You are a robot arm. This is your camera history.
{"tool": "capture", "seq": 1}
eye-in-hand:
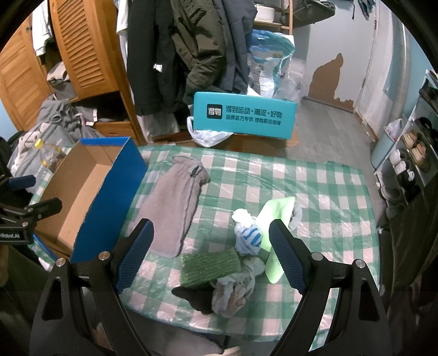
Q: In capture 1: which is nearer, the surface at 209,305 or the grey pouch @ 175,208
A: surface at 209,305
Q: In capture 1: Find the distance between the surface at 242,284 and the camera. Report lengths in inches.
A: 8.1
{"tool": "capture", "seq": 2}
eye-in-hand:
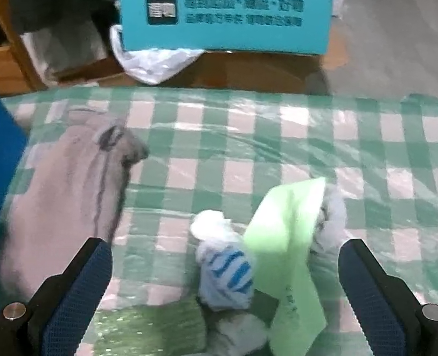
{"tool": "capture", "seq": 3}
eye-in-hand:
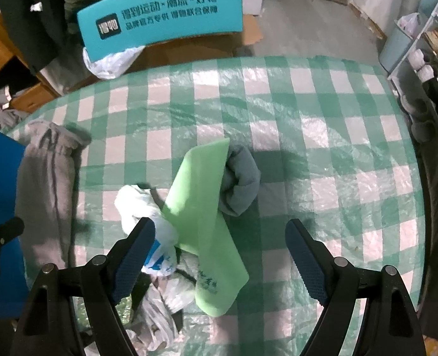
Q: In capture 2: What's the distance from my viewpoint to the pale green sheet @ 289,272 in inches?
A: 10.3
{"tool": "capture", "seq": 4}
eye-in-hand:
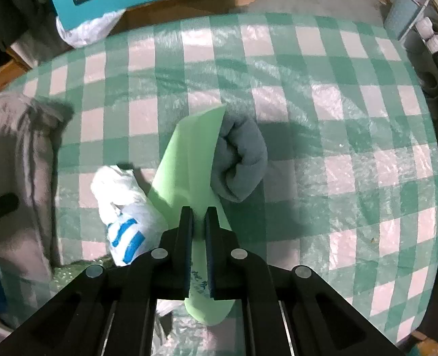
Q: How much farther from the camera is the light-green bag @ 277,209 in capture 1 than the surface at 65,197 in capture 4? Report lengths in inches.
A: 5.5
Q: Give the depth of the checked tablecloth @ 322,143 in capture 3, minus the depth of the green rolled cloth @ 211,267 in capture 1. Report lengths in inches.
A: -2.0
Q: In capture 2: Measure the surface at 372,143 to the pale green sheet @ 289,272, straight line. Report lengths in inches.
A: 7.3
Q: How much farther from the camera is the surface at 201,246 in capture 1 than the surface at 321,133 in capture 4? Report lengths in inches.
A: 5.3
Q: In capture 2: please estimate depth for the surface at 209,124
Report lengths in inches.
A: 14.7
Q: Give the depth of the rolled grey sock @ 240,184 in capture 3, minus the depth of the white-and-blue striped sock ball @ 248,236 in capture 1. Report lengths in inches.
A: -4.5
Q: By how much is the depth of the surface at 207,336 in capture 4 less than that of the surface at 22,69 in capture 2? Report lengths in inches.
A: 25.8
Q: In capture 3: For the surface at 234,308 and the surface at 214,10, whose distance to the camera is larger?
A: surface at 214,10
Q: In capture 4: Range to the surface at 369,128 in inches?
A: 6.5
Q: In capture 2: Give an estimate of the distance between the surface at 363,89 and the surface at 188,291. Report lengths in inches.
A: 32.5
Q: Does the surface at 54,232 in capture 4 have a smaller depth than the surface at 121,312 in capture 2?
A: yes
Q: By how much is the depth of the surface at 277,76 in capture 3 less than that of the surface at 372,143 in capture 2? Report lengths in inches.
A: 5.6
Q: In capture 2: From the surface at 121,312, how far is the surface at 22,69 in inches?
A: 32.9
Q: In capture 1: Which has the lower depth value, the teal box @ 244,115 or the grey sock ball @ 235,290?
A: grey sock ball
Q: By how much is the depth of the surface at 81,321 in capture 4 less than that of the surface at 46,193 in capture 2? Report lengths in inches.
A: 9.6
